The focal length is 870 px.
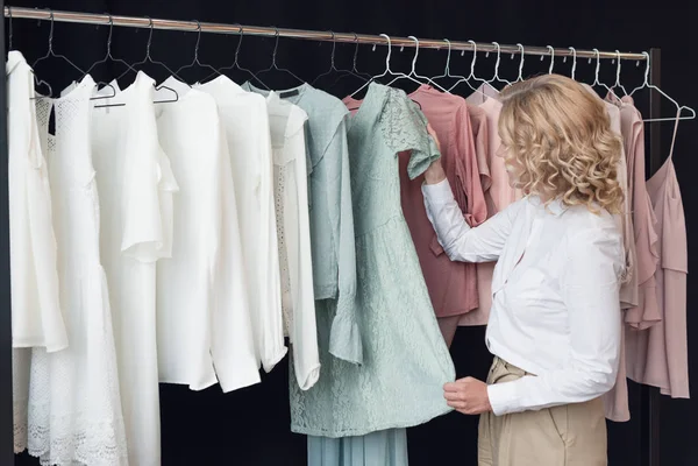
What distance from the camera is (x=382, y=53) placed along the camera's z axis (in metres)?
3.64

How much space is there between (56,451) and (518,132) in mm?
1370

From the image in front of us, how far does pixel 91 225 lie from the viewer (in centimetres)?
213

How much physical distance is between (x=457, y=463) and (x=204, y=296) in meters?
2.15

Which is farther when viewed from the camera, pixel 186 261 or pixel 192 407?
pixel 192 407

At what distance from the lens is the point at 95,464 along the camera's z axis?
6.95 feet

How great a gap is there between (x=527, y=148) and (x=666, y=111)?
2250mm

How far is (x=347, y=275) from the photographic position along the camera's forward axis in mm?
2377

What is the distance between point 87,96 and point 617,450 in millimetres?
3086

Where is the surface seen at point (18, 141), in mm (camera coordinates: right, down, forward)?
(-769, -212, 2033)

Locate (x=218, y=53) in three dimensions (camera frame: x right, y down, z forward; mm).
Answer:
(-501, -688, 3348)

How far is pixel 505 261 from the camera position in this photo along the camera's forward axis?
231cm

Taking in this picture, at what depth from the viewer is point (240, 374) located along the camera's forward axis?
2.29 metres

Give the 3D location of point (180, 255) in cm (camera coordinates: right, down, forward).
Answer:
(-44, 6, 227)

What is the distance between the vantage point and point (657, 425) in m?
3.11

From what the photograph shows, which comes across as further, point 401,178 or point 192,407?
point 192,407

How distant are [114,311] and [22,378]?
11.3 inches

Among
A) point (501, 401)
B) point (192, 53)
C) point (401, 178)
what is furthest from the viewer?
point (192, 53)

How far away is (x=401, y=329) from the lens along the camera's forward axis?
8.11 ft

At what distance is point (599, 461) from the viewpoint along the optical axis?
7.45 ft

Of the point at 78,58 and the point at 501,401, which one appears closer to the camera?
the point at 501,401

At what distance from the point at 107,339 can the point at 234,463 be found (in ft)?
5.35

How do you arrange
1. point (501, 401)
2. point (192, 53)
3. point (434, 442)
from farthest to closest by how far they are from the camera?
point (434, 442)
point (192, 53)
point (501, 401)
